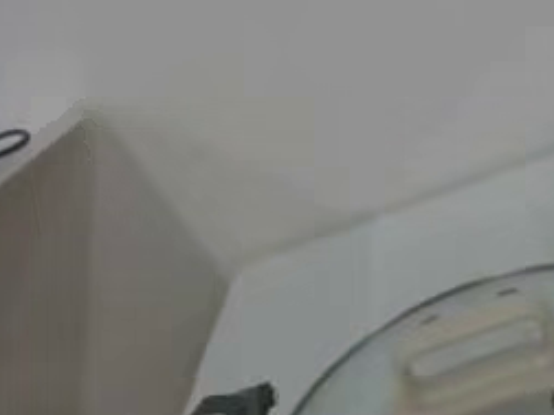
- From the camera's point of view, which is nearer: the lid located at (x=526, y=365) or point (x=150, y=363)?
[1] point (x=150, y=363) [2] the lid located at (x=526, y=365)
- 2
- Checking: how far is point (x=86, y=288) from my camera right now?
[1] 379 millimeters [2] 95 millimeters [3] 755 millimeters [4] 190 millimeters
- 3
- By how much does the camera's distance to point (x=78, y=91) exceed its distance to point (x=401, y=387)?
[1] 1333 millimeters [2] 312 millimeters [3] 645 millimeters [4] 2755 millimeters
- 2
- Point (x=89, y=183) or point (x=539, y=20), farther from camera?
[1] point (x=539, y=20) [2] point (x=89, y=183)
- 2
- Give me the depth of point (x=203, y=27).
[1] 440 millimeters [2] 641 millimeters
- 2
